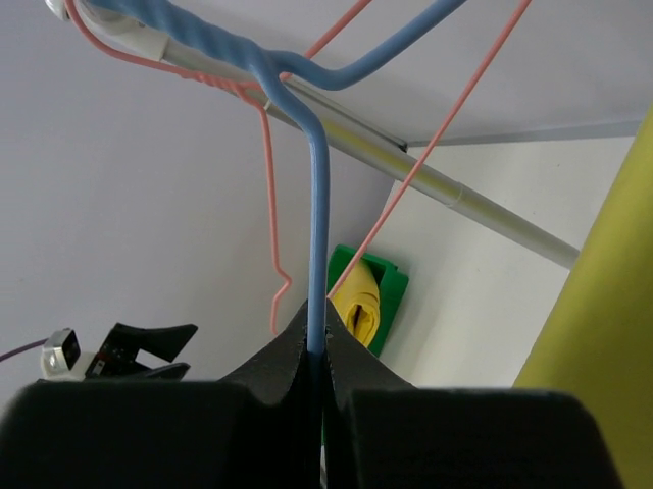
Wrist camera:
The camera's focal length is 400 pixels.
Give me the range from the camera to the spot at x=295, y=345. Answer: 9.7 cm.
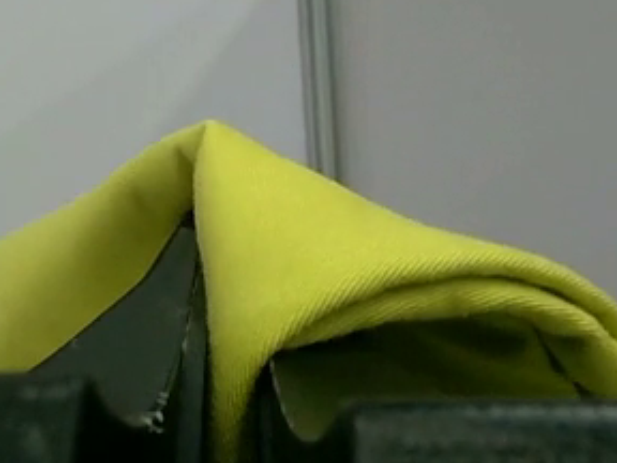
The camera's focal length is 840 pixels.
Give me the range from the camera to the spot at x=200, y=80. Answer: 81.4 cm.
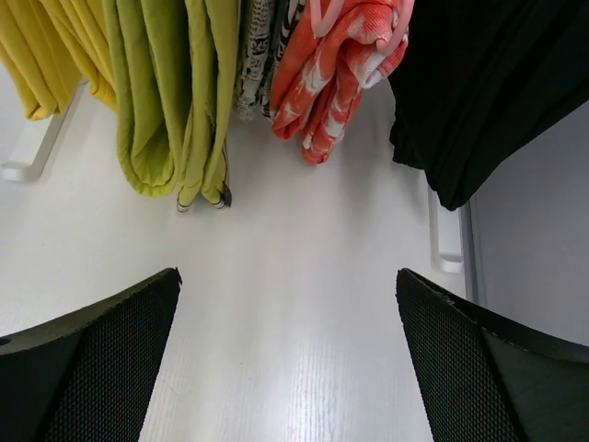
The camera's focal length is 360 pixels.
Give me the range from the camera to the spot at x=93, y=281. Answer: 40.6 cm.
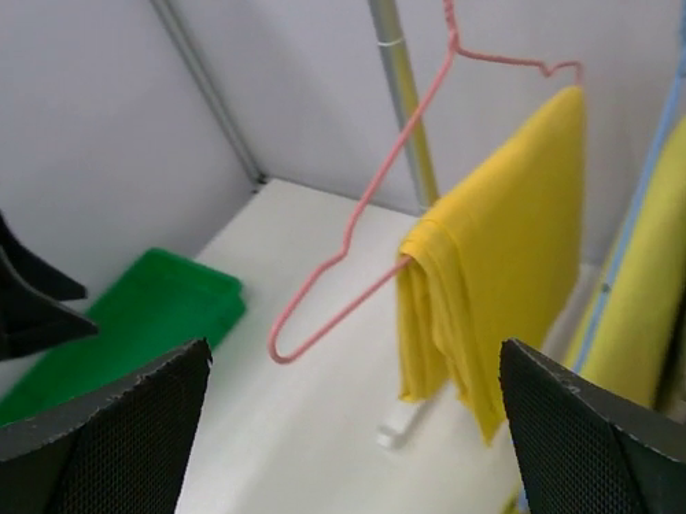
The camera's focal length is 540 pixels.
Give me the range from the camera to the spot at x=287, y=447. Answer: 68.5 cm.
